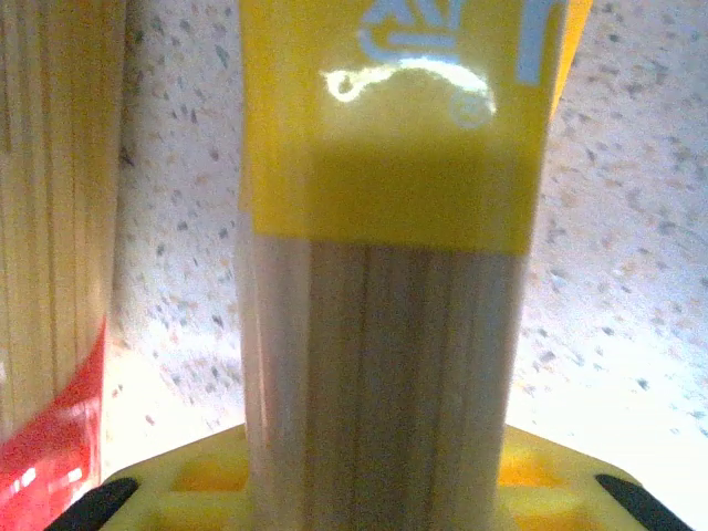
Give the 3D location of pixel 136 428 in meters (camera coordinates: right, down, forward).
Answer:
(-0.060, 0.044, 0.118)

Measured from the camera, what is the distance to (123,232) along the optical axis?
0.343 feet

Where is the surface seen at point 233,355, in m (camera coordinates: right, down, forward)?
(-0.031, 0.022, 0.111)

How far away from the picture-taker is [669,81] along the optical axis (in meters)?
0.09

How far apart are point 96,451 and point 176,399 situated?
2.1 centimetres

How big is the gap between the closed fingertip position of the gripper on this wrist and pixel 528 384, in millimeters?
46

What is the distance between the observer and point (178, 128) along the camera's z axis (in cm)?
9.8

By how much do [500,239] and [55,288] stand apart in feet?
0.29

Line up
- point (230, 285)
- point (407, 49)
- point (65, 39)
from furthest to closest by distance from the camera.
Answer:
1. point (230, 285)
2. point (65, 39)
3. point (407, 49)

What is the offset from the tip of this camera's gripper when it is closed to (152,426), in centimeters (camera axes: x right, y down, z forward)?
(-5.7, 0.8, 2.5)

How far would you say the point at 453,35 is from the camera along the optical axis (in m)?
0.05

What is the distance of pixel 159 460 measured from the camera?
0.07 metres

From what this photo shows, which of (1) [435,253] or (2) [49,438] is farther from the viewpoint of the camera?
(2) [49,438]

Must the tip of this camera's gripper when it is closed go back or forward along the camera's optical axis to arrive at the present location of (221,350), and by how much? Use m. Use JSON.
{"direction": "forward", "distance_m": 0.018}

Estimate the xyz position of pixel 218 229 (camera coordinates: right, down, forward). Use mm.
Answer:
(-33, -10, 103)

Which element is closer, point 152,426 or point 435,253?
point 435,253

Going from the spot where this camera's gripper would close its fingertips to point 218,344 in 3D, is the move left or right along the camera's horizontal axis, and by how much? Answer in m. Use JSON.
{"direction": "left", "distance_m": 0.037}

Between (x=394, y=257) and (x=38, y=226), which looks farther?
(x=38, y=226)

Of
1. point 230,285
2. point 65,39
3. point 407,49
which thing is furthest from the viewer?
point 230,285

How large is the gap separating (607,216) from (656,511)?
0.07 meters

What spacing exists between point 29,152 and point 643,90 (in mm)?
124

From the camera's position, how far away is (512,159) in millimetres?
54

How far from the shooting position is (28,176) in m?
0.08

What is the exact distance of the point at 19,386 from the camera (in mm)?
89

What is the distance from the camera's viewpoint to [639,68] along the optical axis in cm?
9.1

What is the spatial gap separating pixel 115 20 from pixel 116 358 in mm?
80
